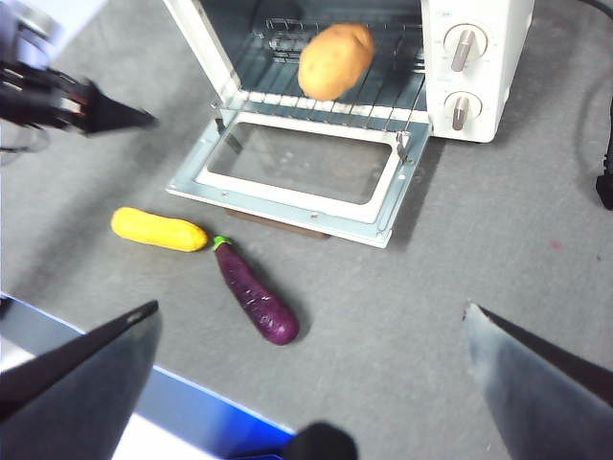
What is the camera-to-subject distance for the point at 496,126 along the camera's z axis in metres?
0.461

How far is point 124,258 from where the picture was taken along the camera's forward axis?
556 millimetres

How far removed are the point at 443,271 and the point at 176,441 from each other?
0.313 meters

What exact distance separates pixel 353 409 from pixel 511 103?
0.398 m

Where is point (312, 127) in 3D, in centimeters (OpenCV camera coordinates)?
(-0.2, -13.2, 56.5)

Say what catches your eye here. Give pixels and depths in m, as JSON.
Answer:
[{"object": "purple aubergine", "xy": [254, 293], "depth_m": 0.440}, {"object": "yellow corn cob", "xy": [158, 231], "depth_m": 0.524}, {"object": "cream-white oven", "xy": [493, 96], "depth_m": 0.418}, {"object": "orange-brown potato", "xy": [335, 61], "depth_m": 0.439}]

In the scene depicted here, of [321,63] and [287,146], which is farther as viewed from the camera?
[287,146]

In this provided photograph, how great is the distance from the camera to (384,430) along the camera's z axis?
380 millimetres

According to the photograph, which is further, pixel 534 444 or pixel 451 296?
pixel 451 296

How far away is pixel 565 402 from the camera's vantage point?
88mm

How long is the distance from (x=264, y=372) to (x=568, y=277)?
0.305m

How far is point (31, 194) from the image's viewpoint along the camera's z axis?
66.7cm

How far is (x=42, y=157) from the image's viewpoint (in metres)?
0.707

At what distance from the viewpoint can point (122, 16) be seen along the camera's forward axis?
87.8cm

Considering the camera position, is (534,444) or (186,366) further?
(186,366)

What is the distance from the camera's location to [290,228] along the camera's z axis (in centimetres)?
51.8

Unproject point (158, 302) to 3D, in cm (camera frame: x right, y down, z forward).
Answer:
(-18.3, 8.7, 50.9)

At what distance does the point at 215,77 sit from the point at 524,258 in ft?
1.430
